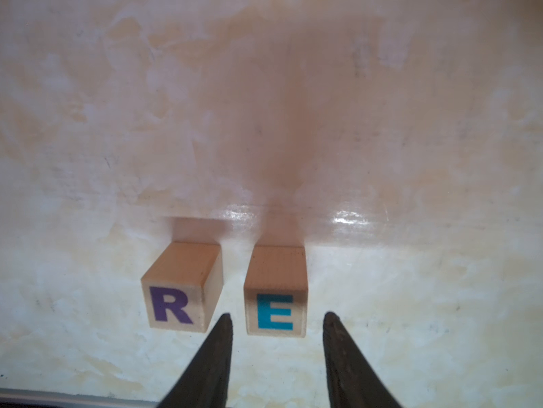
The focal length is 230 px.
Find the distance between the spot at pixel [538, 319] and the camera. In mm, please. Just the number.
132

Measure the spot at pixel [483, 206] to the spot at pixel [64, 159], straight line. In mm, please. Just the number.
214

Calculate the distance from the spot at pixel [478, 282] to the spot at pixel [527, 280]. In mm, please. Just the number.
25

Let me check the distance from the spot at pixel [142, 253] to the spot at pixel [122, 58]. In mm, please. Just the number.
95

what depth is the spot at pixel [527, 280] at
In mm, please. Just the number.
123

Tell me how far into the scene the spot at pixel [64, 159] sits, measured from the camera. In mm, please. Just the number.
119

Is the spot at pixel [478, 282] further away from the camera than the spot at pixel [122, 58]?
Yes.

Say which is more distant from the camera: the spot at pixel [142, 253] or the spot at pixel [483, 206].
spot at pixel [142, 253]

